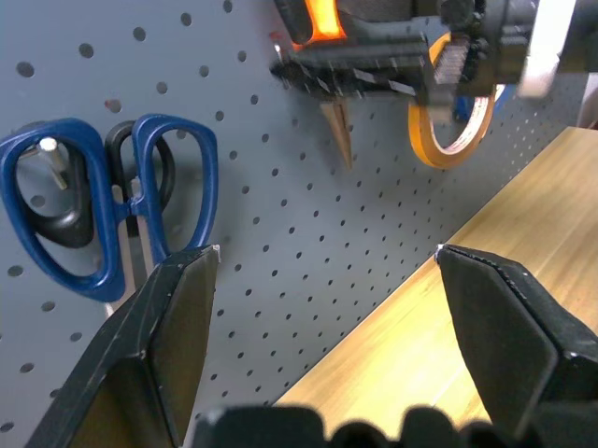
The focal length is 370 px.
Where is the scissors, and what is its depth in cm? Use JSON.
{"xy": [106, 285], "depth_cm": 15.7}
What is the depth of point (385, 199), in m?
0.327
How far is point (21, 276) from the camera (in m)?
0.169
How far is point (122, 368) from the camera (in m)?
0.061
